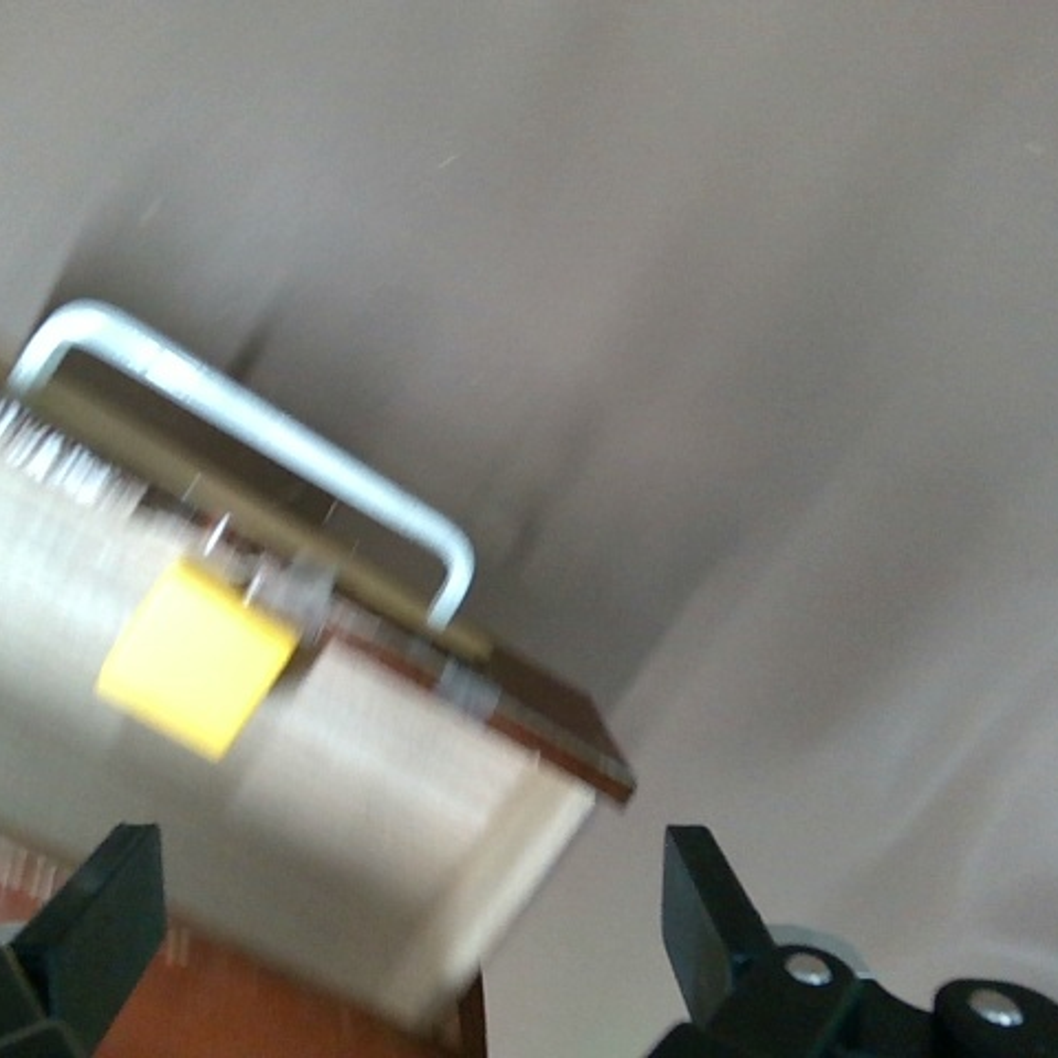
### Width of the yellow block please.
0.051 metres

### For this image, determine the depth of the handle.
0.286 metres

